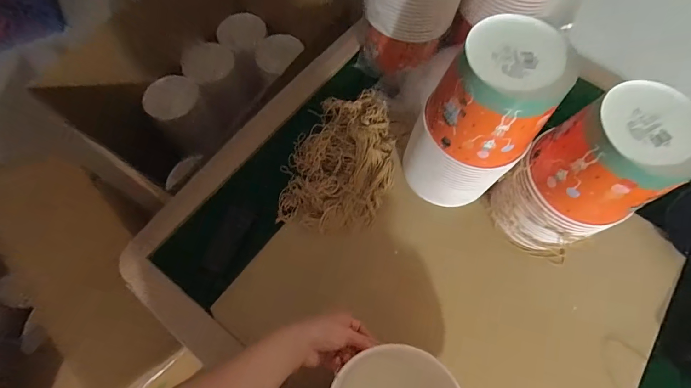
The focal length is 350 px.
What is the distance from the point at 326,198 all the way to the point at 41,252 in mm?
712

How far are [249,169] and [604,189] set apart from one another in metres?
0.54

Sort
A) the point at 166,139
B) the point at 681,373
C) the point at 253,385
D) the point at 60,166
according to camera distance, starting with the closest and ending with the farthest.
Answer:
1. the point at 253,385
2. the point at 681,373
3. the point at 60,166
4. the point at 166,139

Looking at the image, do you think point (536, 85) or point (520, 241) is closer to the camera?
point (536, 85)

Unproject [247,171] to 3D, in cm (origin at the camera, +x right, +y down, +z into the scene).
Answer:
(-18.1, -4.2, 65.2)

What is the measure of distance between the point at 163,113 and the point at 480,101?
0.91 meters

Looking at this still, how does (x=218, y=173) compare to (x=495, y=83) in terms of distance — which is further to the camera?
(x=218, y=173)

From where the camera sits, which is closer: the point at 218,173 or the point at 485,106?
the point at 485,106

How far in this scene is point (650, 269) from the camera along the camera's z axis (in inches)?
23.62

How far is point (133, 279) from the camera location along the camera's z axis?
0.56m

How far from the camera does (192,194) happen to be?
62.3 centimetres

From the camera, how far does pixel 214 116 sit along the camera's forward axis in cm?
111.6

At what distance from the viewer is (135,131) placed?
1.02 meters

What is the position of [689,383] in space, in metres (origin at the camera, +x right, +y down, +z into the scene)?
(0.533, 0.293, 0.547)

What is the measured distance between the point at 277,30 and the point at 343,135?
28.37 inches

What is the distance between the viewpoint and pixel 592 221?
0.48 metres

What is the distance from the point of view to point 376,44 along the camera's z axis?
2.218 ft

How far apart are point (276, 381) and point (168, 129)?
871 millimetres

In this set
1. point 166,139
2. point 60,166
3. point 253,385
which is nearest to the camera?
point 253,385

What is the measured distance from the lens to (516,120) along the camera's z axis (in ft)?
1.32

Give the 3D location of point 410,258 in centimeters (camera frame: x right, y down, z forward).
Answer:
(11.3, 11.2, 61.5)

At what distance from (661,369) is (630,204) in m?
0.33

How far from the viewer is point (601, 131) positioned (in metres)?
0.40
